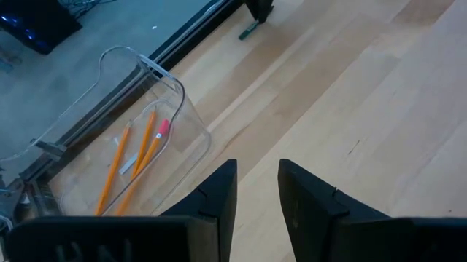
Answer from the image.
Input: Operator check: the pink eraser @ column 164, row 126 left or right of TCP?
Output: Easy: left.
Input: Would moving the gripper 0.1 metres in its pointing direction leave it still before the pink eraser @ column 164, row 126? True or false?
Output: true
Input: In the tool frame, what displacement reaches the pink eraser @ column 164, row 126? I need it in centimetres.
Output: It's 12.2 centimetres left, 6.0 centimetres down and 25.3 centimetres forward.
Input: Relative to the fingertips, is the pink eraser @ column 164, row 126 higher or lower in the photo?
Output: The pink eraser @ column 164, row 126 is higher in the photo.
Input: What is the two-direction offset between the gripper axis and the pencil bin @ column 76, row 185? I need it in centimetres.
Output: To center the pencil bin @ column 76, row 185 on the tool axis, the gripper moves 25.9 centimetres left and 14.7 centimetres down.
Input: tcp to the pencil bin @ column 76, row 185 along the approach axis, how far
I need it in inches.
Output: That'd be 8.6 inches.
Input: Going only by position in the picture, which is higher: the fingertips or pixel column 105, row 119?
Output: In the picture, pixel column 105, row 119 appears higher than the fingertips.
